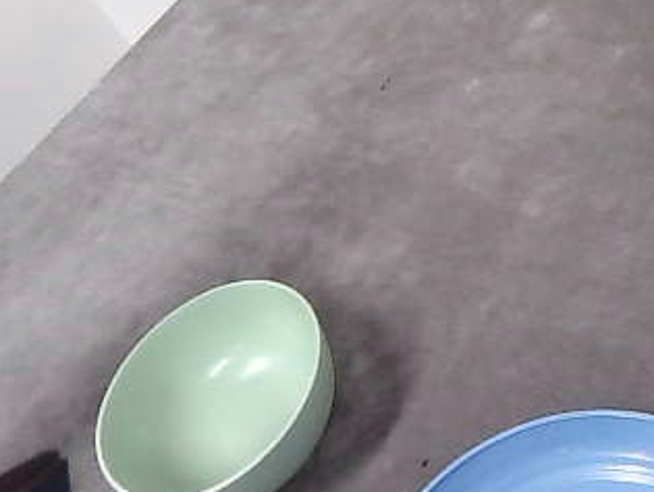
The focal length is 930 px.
Q1. Now find how far the surface at (x=601, y=23) is from the surface at (x=316, y=113).
A1. 8.6 inches

Q2. What's the z-distance of the surface at (x=646, y=482) from the camera?
A2. 15.8 inches

Q3. Which is at less depth: the surface at (x=316, y=113) or the surface at (x=445, y=189)?
A3. the surface at (x=445, y=189)

Q4. Depth of the surface at (x=528, y=420) from the viewer?
A4. 17.9 inches

Q5. Find which of the surface at (x=601, y=23) and the surface at (x=316, y=389) lies farther from the camera.
A5. the surface at (x=601, y=23)

